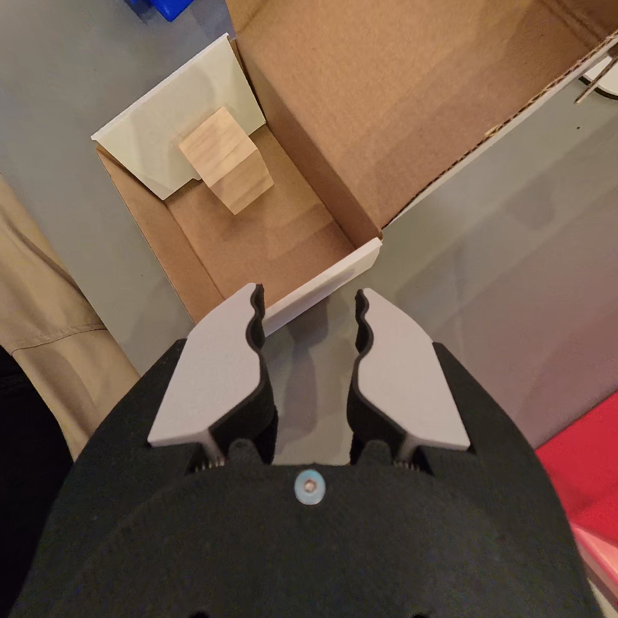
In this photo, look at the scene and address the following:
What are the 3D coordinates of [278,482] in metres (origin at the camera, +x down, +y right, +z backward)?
(0.033, -0.006, -0.050)

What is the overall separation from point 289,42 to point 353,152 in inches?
2.85

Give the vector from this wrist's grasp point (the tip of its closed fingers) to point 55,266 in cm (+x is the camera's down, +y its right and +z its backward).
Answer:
(-3.0, -23.8, -10.1)

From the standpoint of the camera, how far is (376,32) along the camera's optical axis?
12.6 centimetres

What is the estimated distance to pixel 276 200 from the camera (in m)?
0.195

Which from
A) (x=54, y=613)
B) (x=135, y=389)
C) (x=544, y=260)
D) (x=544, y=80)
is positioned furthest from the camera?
(x=544, y=260)

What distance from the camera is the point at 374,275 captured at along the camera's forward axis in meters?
0.182

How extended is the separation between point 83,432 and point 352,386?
0.771 feet

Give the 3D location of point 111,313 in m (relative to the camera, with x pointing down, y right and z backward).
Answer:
(0.004, -0.158, -0.207)

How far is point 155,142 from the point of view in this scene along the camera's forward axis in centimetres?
17.1

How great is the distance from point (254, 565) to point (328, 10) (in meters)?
0.214

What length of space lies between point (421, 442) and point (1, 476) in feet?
0.812

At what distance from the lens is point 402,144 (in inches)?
4.92

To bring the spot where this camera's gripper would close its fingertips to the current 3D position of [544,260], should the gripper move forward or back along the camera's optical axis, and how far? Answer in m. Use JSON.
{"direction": "forward", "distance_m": 0.024}

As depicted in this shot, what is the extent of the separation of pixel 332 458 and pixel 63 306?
0.879 ft

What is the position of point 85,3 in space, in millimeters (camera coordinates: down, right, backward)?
(-282, -206, -239)

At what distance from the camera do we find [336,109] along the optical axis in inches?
5.30

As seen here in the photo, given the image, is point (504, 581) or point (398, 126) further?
point (398, 126)

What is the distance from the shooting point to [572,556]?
0.146ft

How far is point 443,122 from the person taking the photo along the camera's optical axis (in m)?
0.119

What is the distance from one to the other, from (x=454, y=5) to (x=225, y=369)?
18.0cm

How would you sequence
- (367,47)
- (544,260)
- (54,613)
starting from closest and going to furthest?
(54,613) → (367,47) → (544,260)

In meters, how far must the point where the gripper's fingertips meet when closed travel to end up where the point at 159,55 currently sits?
0.257

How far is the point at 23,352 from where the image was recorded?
8.01 inches

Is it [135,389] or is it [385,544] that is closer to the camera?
[385,544]

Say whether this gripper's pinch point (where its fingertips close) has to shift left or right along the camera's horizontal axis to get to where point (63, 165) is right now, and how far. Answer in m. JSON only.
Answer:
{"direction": "left", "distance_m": 0.215}

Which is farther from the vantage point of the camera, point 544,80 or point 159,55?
point 159,55
